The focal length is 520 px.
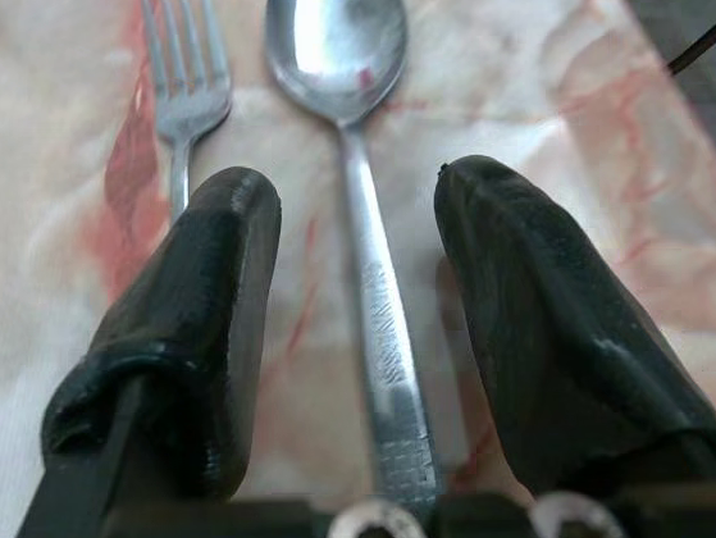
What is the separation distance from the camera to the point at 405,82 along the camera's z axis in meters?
0.15

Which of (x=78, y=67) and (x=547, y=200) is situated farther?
(x=78, y=67)

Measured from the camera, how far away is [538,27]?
165 millimetres

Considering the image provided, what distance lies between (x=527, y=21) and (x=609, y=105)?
44 mm

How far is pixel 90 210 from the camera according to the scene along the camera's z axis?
0.457 ft

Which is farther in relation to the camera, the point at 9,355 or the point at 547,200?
the point at 9,355

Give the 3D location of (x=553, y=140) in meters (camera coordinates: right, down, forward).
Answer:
(0.053, -0.035, 0.140)

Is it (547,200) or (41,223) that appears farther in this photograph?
(41,223)

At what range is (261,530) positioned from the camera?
55 mm

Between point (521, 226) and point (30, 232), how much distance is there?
0.428 feet

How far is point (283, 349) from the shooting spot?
0.11 meters

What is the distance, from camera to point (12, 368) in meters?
0.12

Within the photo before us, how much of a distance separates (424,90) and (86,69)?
0.369 ft

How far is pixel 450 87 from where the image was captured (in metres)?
0.15

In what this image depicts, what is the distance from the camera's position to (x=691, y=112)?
0.14m

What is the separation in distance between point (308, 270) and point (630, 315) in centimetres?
7.4

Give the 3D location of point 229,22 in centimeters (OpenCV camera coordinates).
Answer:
(-4.3, -8.2, 17.0)
